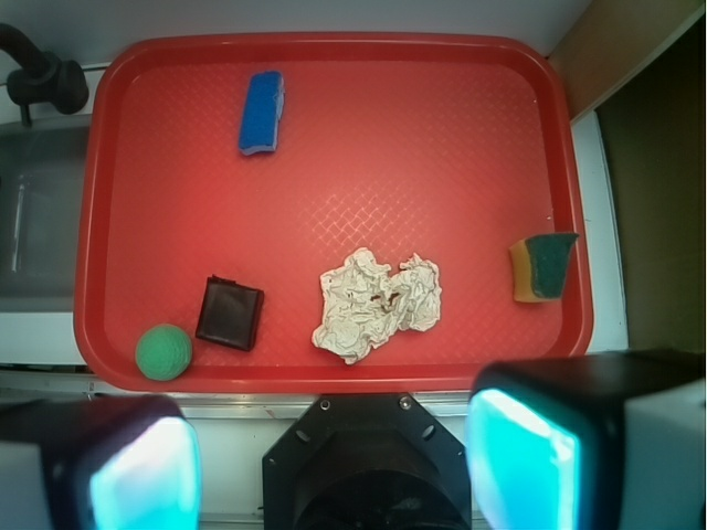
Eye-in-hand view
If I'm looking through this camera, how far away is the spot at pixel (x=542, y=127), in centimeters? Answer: around 32.0 cm
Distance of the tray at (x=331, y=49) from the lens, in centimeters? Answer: around 31.7 cm
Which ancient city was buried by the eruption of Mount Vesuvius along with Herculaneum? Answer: Pompeii
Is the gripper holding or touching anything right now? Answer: No, nothing
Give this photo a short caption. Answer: Robot gripper above a cluttered red tray
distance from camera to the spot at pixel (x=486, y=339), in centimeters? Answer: around 29.9 cm
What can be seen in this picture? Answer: Crumpled paper, a green ball, a small dark square item, a blue block and a sponge are on a red tray, with a sink, a black tap and the gripper around it.
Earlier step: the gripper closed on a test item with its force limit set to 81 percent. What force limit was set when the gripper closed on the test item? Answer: The force limit was set to 81 percent.
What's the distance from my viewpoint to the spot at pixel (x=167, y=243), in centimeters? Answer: around 30.1 cm
